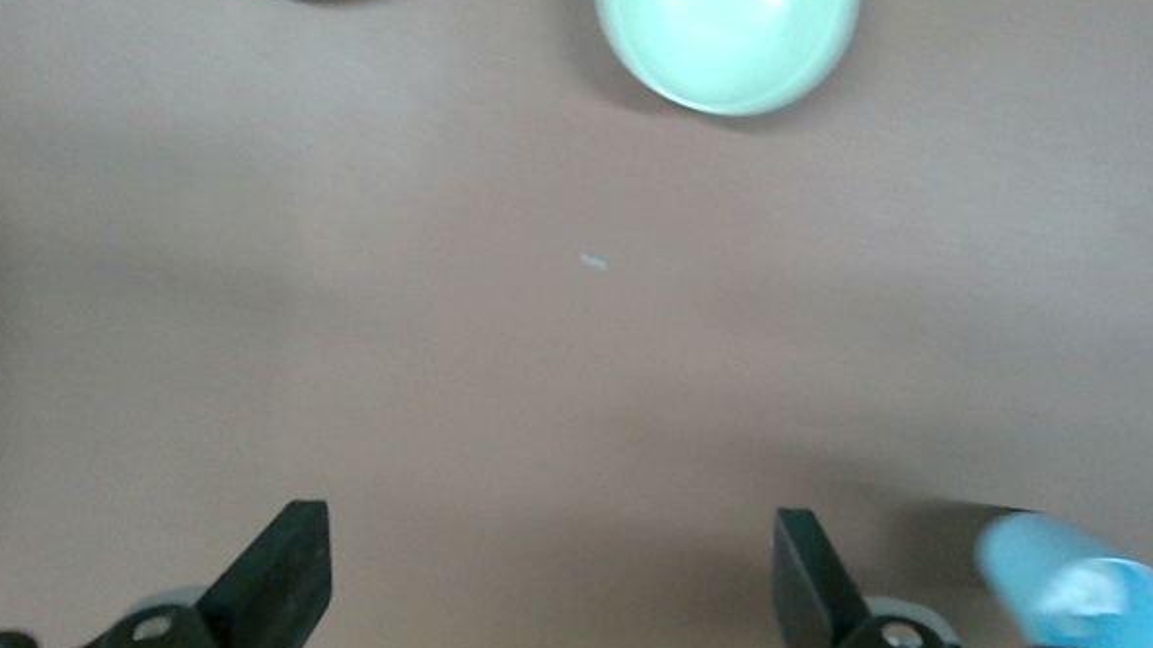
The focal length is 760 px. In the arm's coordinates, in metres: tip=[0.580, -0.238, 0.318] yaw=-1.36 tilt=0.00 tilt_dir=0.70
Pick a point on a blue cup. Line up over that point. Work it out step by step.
Blue cup: at (1064, 584)
Spot straight below the gripper: (586, 318)
Error right in the image ≈ 0.266 m
Error up in the image ≈ -0.145 m
Image right, in the arm's axes = (cos(yaw), sin(yaw)) = (cos(-1.36), sin(-1.36)) = (0.209, -0.978)
Image up, in the arm's axes = (-sin(yaw), cos(yaw)) = (0.978, 0.209)
Move = error right · image right + error up · image up = 0.266 · (0.209, -0.978) + (-0.145) · (0.978, 0.209) = (-0.086, -0.290) m
Target = tip + move = (0.580, -0.238) + (-0.086, -0.290) = (0.494, -0.528) m
Length of the move = √((-0.086)² + (-0.290)²) = 0.302 m
Already lined up (within 0.02 m)? 0.302 ≥ 0.02, so no
